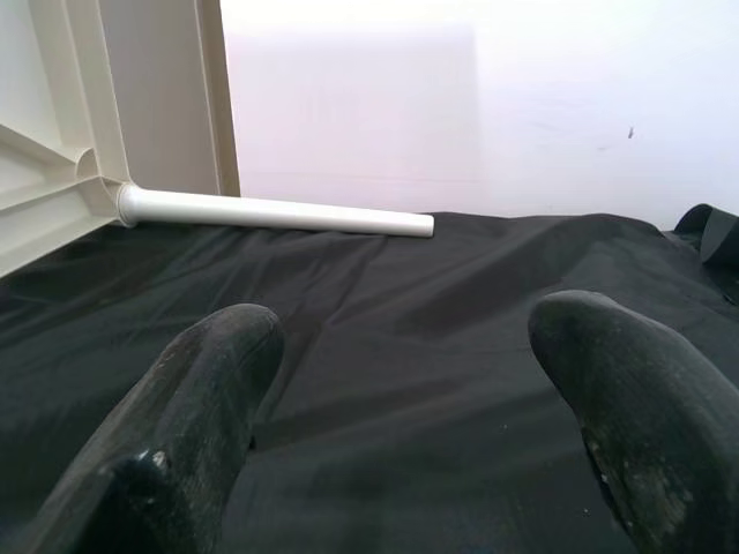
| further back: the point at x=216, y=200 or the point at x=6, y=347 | the point at x=216, y=200 |
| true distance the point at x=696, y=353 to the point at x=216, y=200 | 55.8 centimeters |
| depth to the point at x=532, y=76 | 56.3 centimeters |
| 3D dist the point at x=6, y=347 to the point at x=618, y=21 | 67.6 centimeters |
